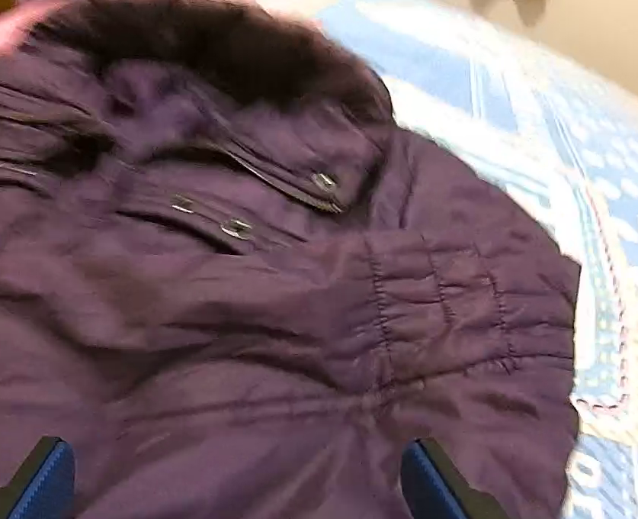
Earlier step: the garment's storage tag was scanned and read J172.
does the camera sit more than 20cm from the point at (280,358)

no

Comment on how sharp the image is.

The image is somewhat soft and blurry, with fine details smeared.

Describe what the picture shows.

A dark purple jacket with a fuzzy collar and metal fasteners lies on a blue and white patterned fabric, with two blue-padded gripper fingertips at the bottom edge.

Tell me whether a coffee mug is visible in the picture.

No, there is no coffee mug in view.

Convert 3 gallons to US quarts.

12 quarts

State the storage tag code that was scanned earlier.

J172

